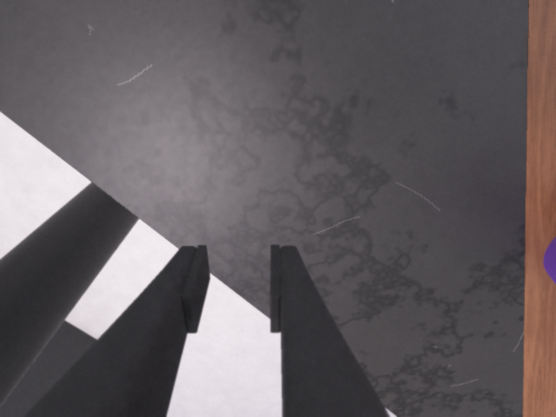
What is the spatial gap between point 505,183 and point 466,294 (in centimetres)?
7.5

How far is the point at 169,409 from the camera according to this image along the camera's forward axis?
1871 mm

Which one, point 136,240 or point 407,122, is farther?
point 136,240

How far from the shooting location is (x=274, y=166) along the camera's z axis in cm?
17.7

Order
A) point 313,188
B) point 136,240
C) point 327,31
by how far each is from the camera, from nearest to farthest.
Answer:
point 327,31, point 313,188, point 136,240

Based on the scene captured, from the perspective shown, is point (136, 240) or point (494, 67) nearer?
point (494, 67)

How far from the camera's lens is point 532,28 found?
0.14 metres

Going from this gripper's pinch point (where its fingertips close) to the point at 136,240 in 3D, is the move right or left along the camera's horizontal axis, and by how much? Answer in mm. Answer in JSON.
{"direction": "left", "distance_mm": 530}

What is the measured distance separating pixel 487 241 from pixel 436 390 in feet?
0.45

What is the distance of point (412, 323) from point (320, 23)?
0.19 metres

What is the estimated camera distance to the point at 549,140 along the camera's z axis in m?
0.17

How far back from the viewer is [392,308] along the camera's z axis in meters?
0.22

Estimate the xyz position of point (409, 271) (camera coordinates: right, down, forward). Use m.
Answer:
(0.079, 0.038, 0.207)

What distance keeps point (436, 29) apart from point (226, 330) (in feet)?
5.16

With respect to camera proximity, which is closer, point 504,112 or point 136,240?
point 504,112

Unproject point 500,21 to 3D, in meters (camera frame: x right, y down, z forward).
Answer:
(0.091, -0.077, 0.142)

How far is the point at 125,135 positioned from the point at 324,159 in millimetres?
99

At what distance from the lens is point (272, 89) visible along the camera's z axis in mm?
158

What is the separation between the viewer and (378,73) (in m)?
0.15

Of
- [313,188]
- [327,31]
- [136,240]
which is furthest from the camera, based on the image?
[136,240]

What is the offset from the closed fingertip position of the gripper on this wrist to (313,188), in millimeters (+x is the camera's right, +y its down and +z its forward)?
(29, -25, 84)

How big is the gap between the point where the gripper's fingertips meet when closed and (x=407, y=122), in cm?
11.2

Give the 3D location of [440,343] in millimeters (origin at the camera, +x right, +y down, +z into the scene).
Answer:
(110, 92, 236)

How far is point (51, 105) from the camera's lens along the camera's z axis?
16.5 centimetres

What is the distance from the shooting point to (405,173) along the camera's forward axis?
0.579 feet

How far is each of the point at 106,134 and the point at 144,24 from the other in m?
0.06
